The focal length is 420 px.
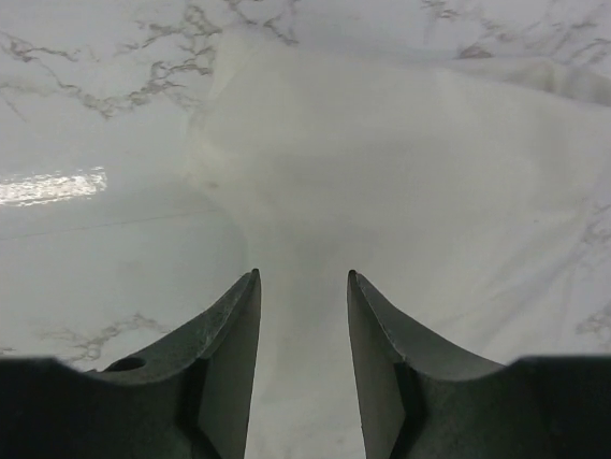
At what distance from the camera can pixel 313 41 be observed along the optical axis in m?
0.21

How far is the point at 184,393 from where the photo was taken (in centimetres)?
6.1

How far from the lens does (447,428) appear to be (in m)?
0.05

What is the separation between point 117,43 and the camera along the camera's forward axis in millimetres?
187

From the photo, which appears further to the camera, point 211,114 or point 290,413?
point 290,413

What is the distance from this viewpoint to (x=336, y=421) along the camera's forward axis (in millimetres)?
309

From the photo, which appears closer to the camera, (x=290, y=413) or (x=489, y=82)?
(x=489, y=82)

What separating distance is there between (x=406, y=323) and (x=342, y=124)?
0.508 feet

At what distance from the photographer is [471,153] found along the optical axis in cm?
26.5

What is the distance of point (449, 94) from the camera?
0.25 meters

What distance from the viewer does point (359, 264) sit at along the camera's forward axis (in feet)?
0.88

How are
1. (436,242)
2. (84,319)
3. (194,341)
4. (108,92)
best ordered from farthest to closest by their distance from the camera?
(436,242)
(84,319)
(108,92)
(194,341)

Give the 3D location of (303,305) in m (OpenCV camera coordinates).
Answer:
(-0.001, 0.048, 0.265)

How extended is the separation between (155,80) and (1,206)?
3.66 inches

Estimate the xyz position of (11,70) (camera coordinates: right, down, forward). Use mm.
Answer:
(-126, -68, 179)

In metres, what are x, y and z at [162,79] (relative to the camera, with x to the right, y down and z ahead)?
(-0.068, -0.071, 0.198)

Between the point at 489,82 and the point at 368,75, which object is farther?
the point at 489,82

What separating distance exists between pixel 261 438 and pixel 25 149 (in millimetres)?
229

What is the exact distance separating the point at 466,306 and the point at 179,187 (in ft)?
0.72

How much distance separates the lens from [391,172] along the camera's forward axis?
252mm

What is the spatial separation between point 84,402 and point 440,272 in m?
0.28

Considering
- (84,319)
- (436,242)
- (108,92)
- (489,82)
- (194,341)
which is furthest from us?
(436,242)

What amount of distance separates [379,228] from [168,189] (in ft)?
0.42
